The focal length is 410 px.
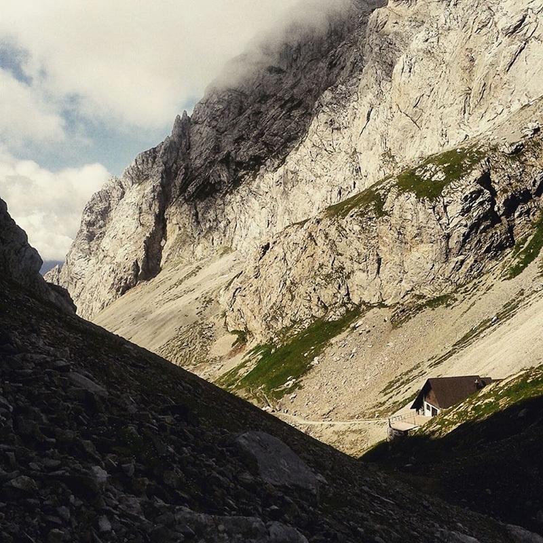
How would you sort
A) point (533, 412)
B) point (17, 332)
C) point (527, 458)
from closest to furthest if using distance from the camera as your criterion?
point (17, 332)
point (527, 458)
point (533, 412)

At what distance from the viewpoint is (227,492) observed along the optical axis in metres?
10.5

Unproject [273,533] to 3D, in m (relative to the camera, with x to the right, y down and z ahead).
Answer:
(0.04, 5.93, 9.23)

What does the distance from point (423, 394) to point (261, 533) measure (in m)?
57.4

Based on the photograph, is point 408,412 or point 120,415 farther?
point 408,412

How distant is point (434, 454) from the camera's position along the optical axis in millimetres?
41375

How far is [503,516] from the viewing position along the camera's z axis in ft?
79.0

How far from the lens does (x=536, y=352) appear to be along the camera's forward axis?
2138 inches

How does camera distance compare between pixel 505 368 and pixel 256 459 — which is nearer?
pixel 256 459

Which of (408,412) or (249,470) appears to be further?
(408,412)

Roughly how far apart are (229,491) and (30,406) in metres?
5.32

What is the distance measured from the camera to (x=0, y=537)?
599 cm

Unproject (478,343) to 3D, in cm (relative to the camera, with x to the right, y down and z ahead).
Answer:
(3736, 1307, 7369)

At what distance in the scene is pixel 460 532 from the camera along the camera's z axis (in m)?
17.2

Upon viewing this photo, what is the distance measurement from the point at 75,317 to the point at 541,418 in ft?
125

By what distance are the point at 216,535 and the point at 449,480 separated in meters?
26.9

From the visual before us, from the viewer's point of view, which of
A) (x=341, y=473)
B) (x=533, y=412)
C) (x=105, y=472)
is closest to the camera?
(x=105, y=472)

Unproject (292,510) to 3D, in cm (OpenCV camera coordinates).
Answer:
(57, 653, 1113)

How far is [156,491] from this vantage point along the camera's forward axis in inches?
359

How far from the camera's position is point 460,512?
21531 millimetres

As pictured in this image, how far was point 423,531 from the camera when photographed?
48.0 feet

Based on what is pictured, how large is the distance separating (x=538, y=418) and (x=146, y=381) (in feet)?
107

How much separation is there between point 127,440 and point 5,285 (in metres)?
18.8
